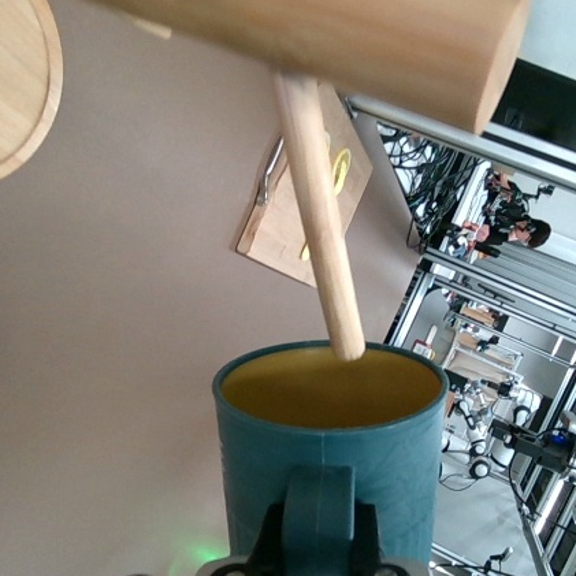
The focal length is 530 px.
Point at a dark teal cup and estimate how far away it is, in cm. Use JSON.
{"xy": [324, 435], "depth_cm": 14.2}
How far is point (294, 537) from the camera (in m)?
0.13
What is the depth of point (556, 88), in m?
1.11
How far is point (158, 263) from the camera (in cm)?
51.1
